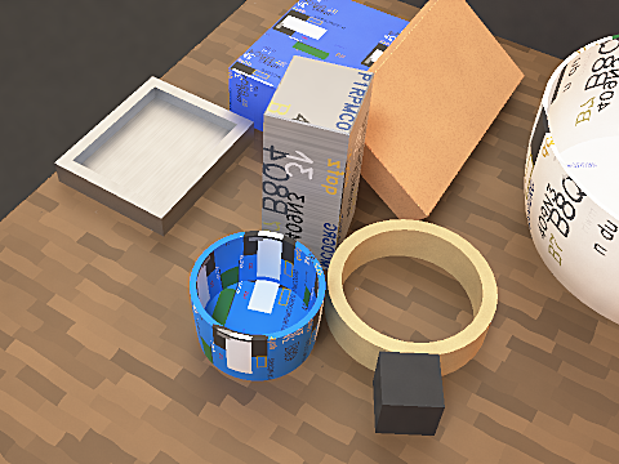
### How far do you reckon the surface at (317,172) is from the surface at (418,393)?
About 0.121 metres

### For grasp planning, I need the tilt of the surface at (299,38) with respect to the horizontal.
About 0°

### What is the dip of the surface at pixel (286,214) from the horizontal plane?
About 90°

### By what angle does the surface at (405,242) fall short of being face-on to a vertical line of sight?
About 90°

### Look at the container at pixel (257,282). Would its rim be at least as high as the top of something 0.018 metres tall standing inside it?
Yes

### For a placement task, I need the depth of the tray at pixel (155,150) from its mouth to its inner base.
About 0.009 metres

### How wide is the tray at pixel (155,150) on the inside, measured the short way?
About 0.068 metres

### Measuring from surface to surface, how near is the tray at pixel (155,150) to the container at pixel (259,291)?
About 0.053 metres

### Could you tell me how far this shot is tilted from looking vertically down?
About 40°

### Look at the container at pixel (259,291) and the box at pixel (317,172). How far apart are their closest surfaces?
About 0.017 metres

